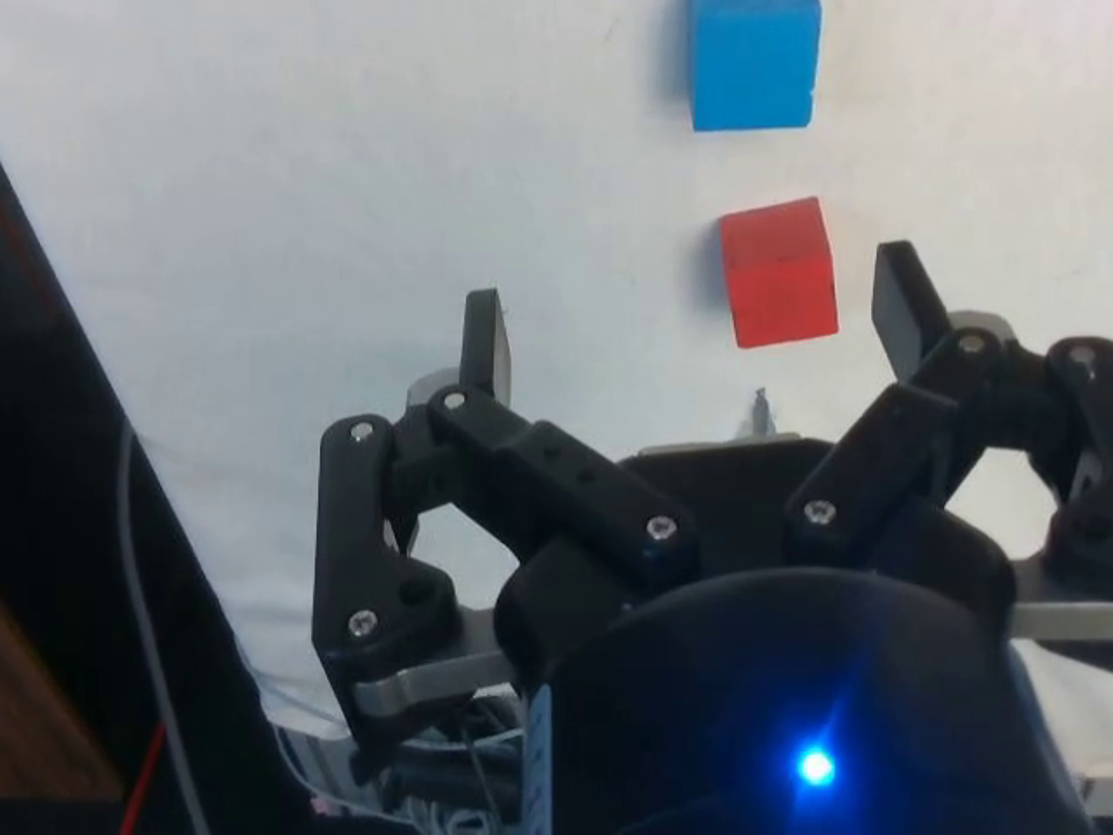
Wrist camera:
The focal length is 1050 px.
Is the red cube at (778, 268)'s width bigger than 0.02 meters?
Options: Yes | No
Yes
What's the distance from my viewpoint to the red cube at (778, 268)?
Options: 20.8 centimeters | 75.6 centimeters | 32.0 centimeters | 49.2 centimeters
49.2 centimeters
